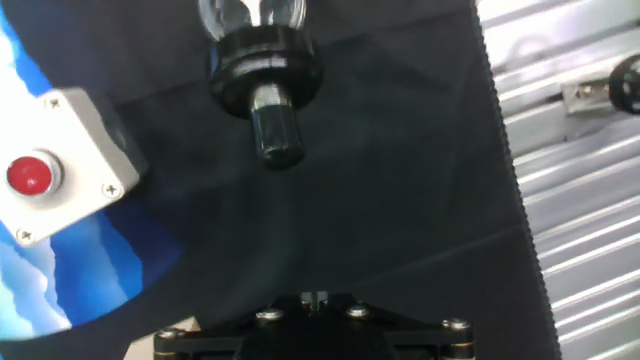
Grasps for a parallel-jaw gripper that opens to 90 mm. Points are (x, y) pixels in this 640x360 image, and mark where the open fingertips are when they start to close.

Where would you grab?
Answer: [[258, 174], [278, 12]]

